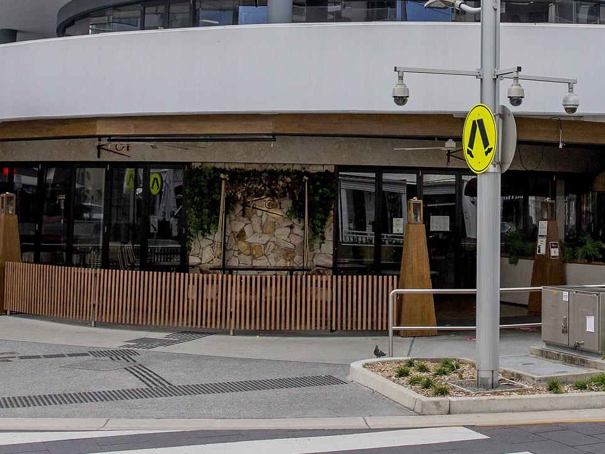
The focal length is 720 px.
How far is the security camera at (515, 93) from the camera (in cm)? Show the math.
Edge pixels: (515, 77), (515, 106)
Actual size ≈ 35.2 cm
Size in the image = 106 - 77 = 29 px
Depth = focal length * actual size / size in the image = 720 * 35.2 / 29 = 873.9 cm
